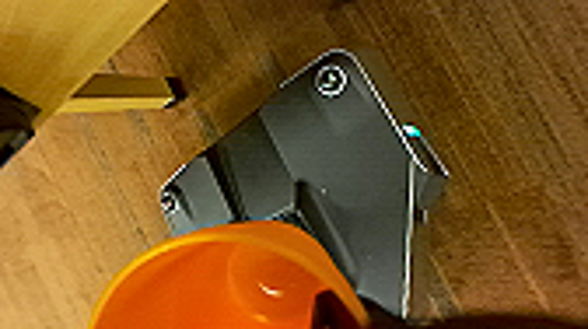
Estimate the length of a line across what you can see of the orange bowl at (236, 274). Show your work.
True size ≈ 8.8 cm
Opposite edges: (120, 274), (341, 274)
Size in the image = 341 − 120 = 221 px
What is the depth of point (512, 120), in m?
0.701
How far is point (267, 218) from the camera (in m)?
0.724
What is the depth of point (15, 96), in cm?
28.6
